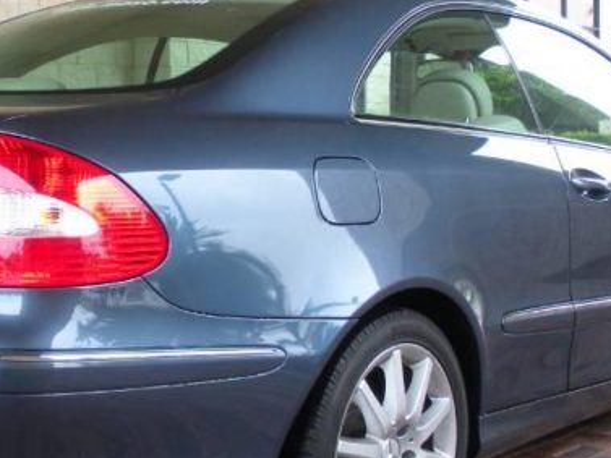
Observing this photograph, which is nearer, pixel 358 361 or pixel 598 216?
pixel 358 361

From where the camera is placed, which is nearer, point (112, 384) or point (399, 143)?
point (112, 384)

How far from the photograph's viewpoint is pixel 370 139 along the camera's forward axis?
9.67ft

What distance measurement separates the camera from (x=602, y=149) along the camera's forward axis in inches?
157

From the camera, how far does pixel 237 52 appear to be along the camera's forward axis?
2.91 meters

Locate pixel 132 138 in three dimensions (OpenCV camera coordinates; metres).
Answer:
(-0.35, -0.18, 2.48)

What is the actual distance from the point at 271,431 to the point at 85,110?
779 mm

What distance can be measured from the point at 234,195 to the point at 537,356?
1259 millimetres

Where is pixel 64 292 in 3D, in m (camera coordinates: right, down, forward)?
(-0.46, 0.12, 2.33)

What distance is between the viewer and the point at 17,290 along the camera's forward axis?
2.31 metres

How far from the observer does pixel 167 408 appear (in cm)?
246

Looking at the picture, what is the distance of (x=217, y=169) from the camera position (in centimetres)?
257

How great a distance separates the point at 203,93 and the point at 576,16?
25.9 m

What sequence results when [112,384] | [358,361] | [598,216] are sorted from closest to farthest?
[112,384] → [358,361] → [598,216]

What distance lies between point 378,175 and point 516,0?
4.22ft

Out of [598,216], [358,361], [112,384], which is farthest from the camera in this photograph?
[598,216]

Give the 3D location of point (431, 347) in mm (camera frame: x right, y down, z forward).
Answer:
(305, 286, 3051)

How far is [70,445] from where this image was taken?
236 cm

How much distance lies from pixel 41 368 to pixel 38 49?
133 centimetres

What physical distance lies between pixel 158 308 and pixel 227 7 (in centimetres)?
117

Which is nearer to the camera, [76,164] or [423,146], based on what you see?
[76,164]

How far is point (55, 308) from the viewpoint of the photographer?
7.61ft

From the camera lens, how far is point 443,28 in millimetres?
3478
